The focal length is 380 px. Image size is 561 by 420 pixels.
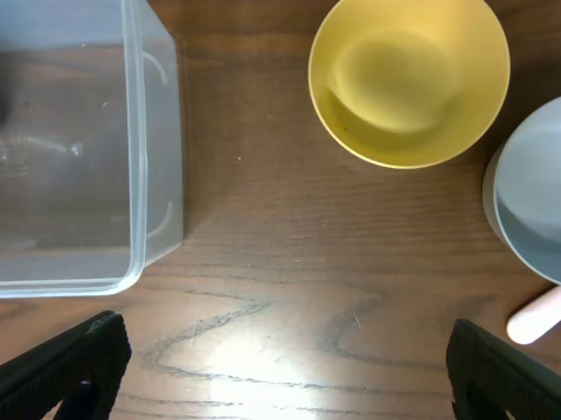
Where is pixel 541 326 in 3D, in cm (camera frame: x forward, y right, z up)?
(26.1, 18.1, -8.1)

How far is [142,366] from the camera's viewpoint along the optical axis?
0.295 metres

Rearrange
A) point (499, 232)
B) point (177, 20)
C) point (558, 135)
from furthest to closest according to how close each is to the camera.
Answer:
point (177, 20)
point (558, 135)
point (499, 232)

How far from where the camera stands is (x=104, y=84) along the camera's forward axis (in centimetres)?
29.0

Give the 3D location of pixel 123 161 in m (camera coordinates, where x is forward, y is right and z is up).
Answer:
(0.291, -0.121, 0.037)

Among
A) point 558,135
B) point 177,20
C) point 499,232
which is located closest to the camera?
point 499,232

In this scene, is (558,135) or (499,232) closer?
(499,232)

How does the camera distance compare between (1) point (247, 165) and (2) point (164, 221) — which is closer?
(2) point (164, 221)

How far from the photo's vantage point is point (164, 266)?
0.291 meters

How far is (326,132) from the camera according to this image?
10.88 inches

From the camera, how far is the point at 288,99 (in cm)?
27.8

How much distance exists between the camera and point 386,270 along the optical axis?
27.5 centimetres

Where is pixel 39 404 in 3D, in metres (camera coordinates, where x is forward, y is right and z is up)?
(0.065, -0.041, -0.033)

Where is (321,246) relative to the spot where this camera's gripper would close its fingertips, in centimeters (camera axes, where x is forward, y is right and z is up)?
(18.4, 3.0, 0.7)

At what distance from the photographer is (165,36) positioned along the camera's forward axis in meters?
0.273

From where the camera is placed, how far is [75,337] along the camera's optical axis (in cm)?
7.6

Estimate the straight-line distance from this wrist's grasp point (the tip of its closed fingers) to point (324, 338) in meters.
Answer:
0.198

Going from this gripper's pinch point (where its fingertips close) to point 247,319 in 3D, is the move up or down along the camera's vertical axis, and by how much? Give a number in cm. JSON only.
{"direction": "down", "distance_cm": 4.8}

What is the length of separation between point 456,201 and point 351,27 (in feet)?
0.465

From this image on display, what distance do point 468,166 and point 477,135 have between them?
52 mm

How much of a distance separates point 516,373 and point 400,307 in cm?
21.6

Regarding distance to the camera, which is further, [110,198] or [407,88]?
[110,198]

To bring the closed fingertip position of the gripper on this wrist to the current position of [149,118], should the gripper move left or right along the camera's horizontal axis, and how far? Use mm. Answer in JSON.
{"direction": "left", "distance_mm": 69}

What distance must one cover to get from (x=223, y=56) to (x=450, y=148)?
173 mm

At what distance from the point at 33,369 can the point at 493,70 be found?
0.263 meters

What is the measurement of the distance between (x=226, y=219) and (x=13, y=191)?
0.570 feet

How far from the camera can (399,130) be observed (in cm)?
27.0
